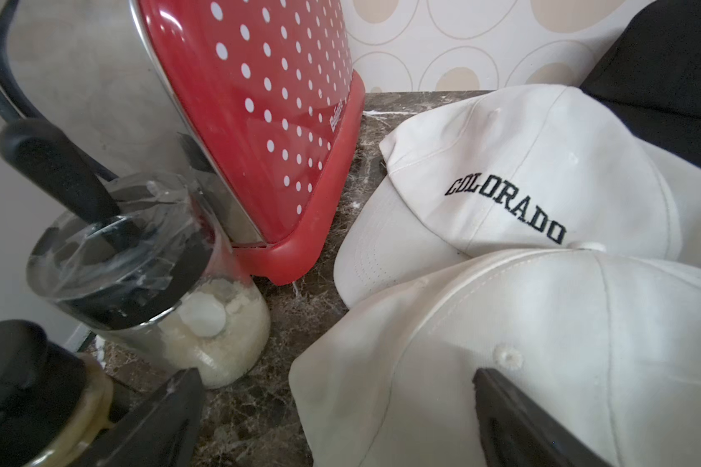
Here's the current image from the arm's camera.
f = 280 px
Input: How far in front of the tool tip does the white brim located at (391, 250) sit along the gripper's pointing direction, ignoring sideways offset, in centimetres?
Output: Approx. 10.7 centimetres.
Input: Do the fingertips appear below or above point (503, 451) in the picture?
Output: In the picture, the fingertips are above point (503, 451).
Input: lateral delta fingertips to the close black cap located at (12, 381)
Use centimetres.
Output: Estimate: 9.7 centimetres left.
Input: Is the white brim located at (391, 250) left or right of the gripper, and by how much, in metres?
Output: 0.039 metres right, approximately.
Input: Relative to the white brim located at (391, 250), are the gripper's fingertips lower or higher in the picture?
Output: In the picture, the gripper's fingertips appear lower than the white brim located at (391, 250).
